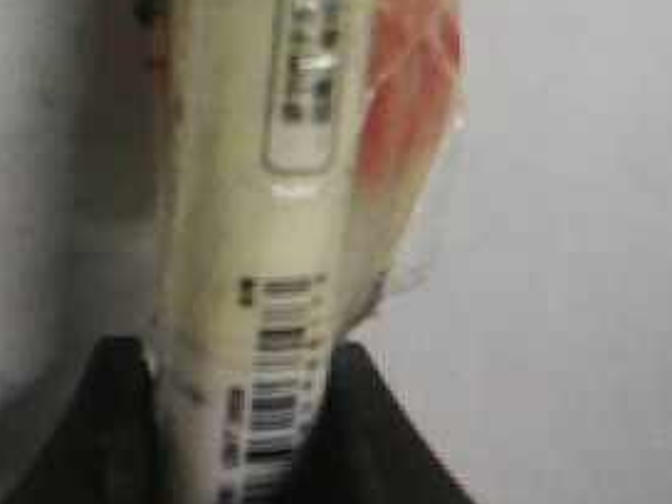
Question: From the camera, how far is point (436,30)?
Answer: roughly 10.1 cm

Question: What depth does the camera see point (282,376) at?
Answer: roughly 9.4 cm

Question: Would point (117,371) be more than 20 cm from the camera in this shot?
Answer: no

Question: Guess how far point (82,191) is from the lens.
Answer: roughly 11.2 cm

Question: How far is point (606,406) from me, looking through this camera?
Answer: roughly 15.0 cm

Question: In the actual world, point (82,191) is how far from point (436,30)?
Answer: roughly 3.6 cm

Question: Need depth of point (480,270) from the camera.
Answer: roughly 13.5 cm

